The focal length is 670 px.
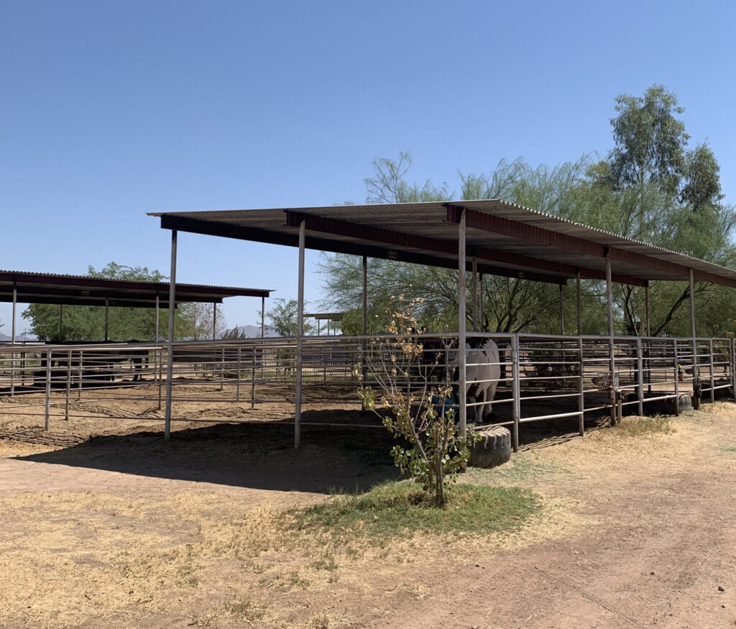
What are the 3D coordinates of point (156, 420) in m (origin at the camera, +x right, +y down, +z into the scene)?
(-3.77, 1.89, 11.96)

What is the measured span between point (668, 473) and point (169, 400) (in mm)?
6580

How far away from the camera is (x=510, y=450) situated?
828 centimetres

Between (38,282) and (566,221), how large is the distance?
14.5 metres

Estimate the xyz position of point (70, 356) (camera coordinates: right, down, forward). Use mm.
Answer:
(-4941, 691, 11141)

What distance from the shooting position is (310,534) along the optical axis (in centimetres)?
510

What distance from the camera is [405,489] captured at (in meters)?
6.27

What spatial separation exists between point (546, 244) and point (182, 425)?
21.6ft

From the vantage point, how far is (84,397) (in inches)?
602

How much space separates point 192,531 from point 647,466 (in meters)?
5.46

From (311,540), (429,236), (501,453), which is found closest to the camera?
(311,540)

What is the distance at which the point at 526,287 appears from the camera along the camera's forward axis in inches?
696

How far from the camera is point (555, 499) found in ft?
20.7

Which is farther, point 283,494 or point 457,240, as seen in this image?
point 457,240

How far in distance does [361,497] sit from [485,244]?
6.04m

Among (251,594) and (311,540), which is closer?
(251,594)

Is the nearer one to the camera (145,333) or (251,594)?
(251,594)

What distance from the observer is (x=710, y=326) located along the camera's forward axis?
2139 centimetres

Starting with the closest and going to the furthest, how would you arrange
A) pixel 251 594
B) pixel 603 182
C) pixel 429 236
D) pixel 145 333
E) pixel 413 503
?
1. pixel 251 594
2. pixel 413 503
3. pixel 429 236
4. pixel 603 182
5. pixel 145 333

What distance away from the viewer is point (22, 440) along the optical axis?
33.6 feet

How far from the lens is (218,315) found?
5228 centimetres

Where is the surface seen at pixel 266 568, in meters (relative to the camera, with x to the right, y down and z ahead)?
(-0.66, 1.65, 4.36)

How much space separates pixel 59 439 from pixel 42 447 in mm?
539
